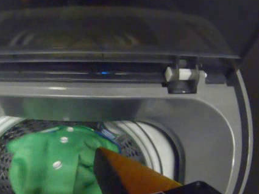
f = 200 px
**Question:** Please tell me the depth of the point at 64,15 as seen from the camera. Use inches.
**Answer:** Roughly 5 inches

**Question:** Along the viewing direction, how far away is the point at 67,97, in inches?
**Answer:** Roughly 6 inches

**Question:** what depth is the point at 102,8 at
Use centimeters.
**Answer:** Roughly 12 centimeters

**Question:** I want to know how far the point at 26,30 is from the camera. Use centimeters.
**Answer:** Roughly 12 centimeters

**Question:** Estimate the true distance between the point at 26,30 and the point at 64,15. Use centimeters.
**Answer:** Roughly 3 centimeters

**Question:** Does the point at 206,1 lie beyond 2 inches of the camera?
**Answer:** Yes

